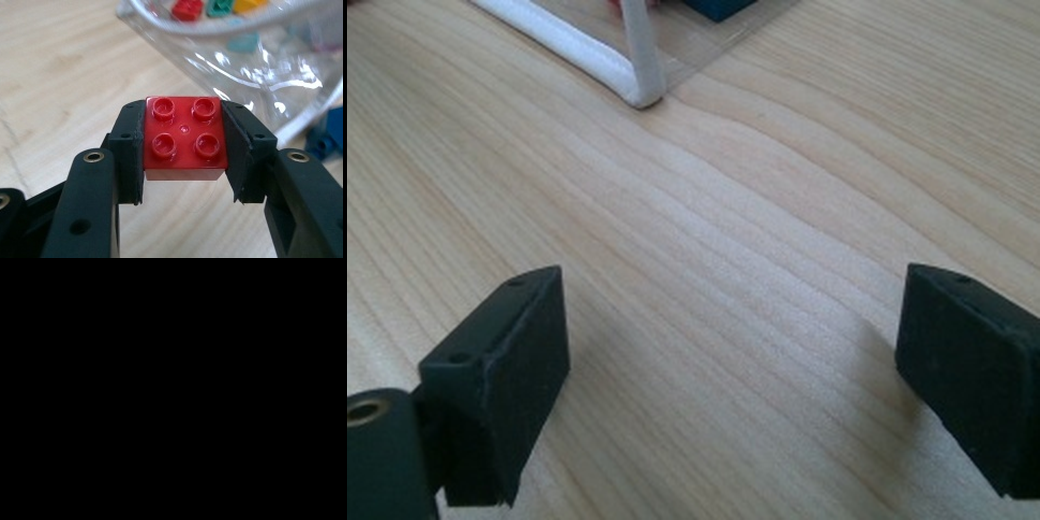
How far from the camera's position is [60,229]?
49 mm

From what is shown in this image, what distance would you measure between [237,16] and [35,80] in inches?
9.93

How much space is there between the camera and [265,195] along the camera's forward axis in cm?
8.7

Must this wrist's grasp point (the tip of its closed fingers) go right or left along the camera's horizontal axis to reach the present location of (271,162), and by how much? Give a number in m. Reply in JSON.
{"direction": "right", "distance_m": 0.032}

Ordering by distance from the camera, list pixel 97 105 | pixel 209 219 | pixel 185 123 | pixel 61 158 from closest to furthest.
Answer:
pixel 185 123
pixel 209 219
pixel 61 158
pixel 97 105

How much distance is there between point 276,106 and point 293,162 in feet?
0.520

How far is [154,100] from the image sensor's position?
0.378 feet

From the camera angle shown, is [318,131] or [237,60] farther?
[237,60]

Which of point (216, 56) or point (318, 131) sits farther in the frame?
point (216, 56)

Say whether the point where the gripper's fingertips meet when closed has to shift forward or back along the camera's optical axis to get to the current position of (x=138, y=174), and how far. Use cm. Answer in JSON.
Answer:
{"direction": "back", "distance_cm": 2.5}

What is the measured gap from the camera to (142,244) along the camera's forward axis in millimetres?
146

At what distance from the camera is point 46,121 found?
19.7 cm

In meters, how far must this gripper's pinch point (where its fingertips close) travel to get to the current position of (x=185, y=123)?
0.004

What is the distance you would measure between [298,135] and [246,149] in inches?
5.59

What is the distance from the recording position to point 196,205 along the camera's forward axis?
16.1cm

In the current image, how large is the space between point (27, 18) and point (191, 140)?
297 mm

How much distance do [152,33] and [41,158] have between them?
0.183 metres

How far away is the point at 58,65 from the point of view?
0.238 metres

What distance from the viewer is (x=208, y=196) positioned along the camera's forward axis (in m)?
0.166

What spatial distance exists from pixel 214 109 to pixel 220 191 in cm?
8.2

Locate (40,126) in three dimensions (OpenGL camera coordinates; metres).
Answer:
(-0.111, 0.002, -0.194)

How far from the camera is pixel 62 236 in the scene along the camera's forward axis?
0.048 metres

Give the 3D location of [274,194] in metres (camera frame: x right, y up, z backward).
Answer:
(0.034, -0.022, -0.077)

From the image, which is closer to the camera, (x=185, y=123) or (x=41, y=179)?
(x=185, y=123)

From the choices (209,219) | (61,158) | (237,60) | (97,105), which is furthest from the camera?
(237,60)

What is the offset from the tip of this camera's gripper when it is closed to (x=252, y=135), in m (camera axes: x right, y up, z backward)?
(0.025, -0.007, 0.026)

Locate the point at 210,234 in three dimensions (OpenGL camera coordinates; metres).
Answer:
(0.025, -0.068, -0.151)
